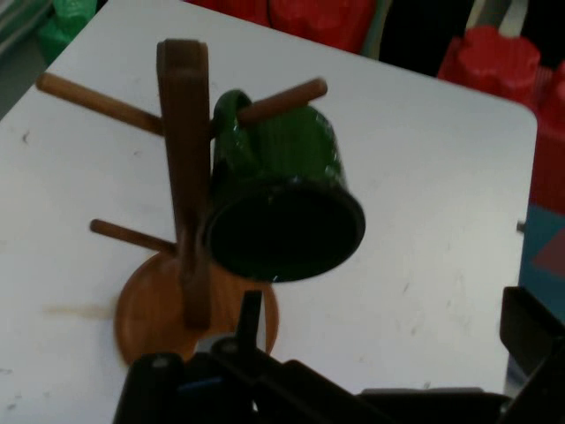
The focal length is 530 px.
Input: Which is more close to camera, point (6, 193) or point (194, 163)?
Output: point (194, 163)
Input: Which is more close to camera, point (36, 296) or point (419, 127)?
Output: point (36, 296)
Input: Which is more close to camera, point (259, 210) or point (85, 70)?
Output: point (259, 210)
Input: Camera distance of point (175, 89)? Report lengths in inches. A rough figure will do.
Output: 10 in
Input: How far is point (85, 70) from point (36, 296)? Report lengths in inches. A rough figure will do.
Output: 13 in
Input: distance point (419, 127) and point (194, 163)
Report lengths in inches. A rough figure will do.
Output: 18 in
